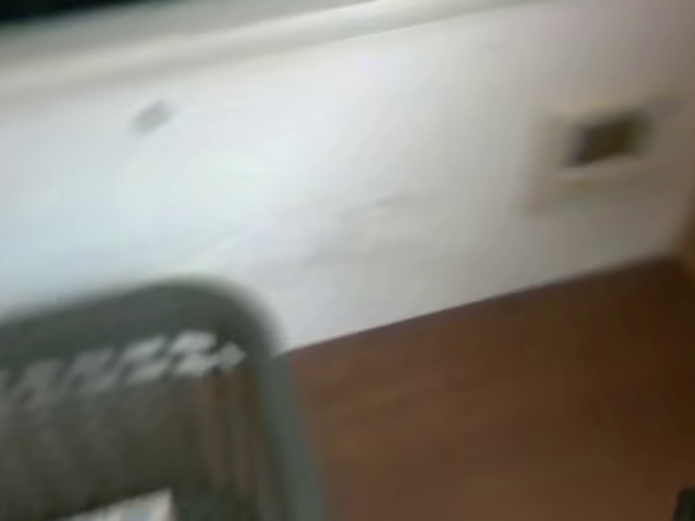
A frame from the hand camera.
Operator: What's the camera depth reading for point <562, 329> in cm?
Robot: Looks like 78 centimetres.
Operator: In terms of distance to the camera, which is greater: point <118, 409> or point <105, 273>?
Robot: Farther: point <105, 273>
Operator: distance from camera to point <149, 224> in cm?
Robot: Approximately 57 centimetres.
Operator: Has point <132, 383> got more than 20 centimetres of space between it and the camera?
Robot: yes
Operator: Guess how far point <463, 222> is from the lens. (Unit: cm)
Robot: Roughly 70 centimetres from the viewpoint.
